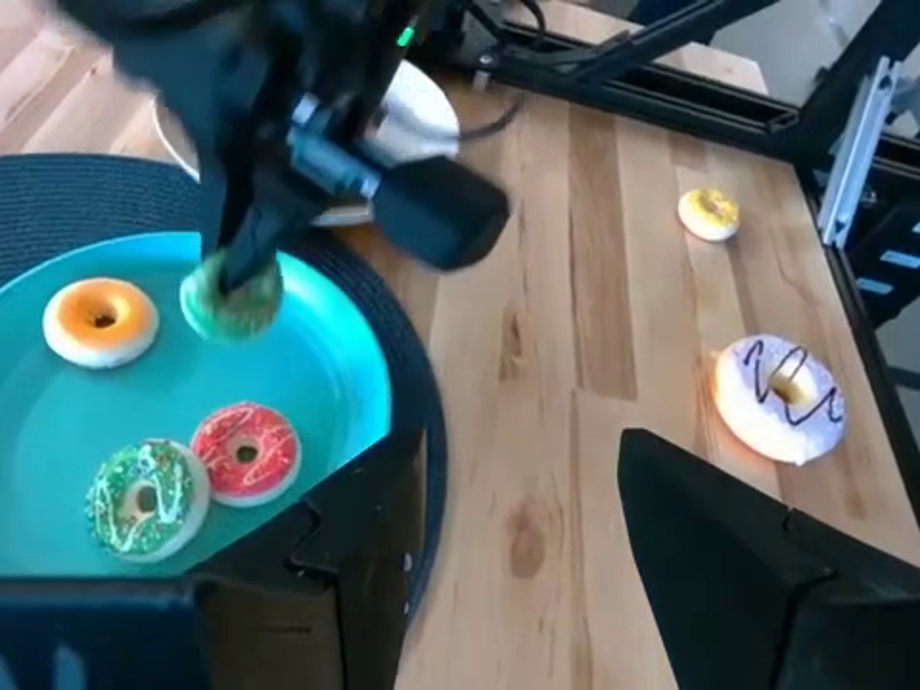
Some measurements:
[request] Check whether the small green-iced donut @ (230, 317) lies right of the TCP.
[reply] No
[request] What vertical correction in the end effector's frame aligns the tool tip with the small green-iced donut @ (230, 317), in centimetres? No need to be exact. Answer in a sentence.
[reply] The up/down move of the end effector in its own frame that lines it up with the small green-iced donut @ (230, 317) is 3 centimetres down.
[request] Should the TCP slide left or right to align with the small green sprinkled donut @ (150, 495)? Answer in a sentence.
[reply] Compared with the jaws, the small green sprinkled donut @ (150, 495) is off to the left.
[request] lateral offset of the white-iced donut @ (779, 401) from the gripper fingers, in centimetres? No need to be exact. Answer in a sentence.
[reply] Compared with the fingertips, the white-iced donut @ (779, 401) sits off to the side by 17 centimetres to the right.
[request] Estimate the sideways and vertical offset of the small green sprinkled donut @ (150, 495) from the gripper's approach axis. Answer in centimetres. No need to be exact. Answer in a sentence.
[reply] To center the small green sprinkled donut @ (150, 495) on the tool axis, the gripper moves 15 centimetres to the left and 9 centimetres down.
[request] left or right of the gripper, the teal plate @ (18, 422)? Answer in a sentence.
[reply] For alignment with the teal plate @ (18, 422), the direction of travel is left.
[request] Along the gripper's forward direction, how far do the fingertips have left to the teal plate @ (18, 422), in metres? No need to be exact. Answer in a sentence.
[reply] The remaining forward travel before the fingers are even with the teal plate @ (18, 422) is 0.16 metres.
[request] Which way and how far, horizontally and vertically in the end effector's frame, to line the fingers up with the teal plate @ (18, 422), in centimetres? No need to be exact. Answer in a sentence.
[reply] Aligning the claw with the teal plate @ (18, 422) in the end effector's frame takes 22 centimetres to the left and 7 centimetres down.
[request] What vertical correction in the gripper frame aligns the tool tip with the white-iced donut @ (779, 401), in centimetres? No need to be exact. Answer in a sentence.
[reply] For the arm to point straight at the white-iced donut @ (779, 401), its up/down shift in gripper coordinates is 10 centimetres down.
